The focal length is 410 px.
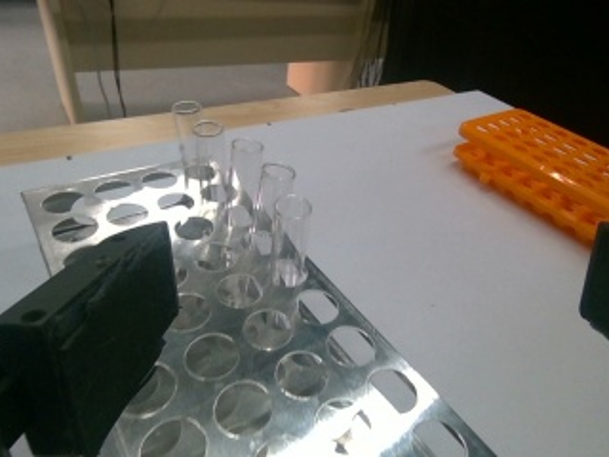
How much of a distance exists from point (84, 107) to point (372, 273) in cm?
149.1

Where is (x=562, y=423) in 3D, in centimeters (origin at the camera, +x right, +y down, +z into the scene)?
(14.6, 11.1, 22.2)

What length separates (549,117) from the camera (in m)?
1.154

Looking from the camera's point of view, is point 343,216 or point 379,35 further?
point 379,35

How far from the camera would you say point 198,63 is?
1.577 metres

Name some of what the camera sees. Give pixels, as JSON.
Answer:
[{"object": "tube", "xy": [290, 240]}]

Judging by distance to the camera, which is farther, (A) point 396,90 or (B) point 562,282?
(A) point 396,90

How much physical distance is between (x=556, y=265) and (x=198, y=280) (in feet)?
0.979

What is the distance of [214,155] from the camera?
0.220 m

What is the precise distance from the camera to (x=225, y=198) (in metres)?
0.225

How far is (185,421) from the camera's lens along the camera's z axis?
13.2 centimetres

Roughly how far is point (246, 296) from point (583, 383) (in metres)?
0.220

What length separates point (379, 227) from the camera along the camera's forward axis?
0.345 metres

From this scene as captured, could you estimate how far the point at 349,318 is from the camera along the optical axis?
0.173m

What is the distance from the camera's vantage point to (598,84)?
1010 mm

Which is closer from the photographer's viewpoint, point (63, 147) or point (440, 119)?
point (63, 147)

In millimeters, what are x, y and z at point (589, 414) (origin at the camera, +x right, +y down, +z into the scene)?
(166, 109, 228)

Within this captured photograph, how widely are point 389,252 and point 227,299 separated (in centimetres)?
17.8
